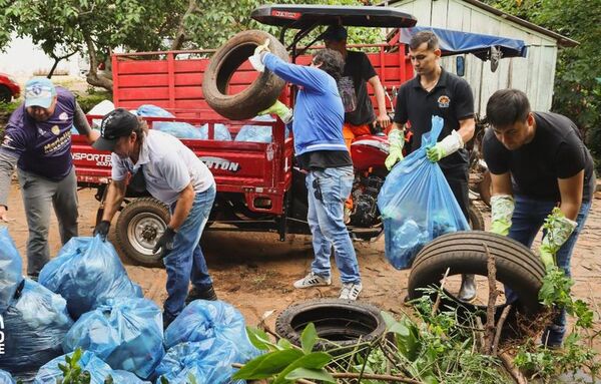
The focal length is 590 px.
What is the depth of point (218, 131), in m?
5.48
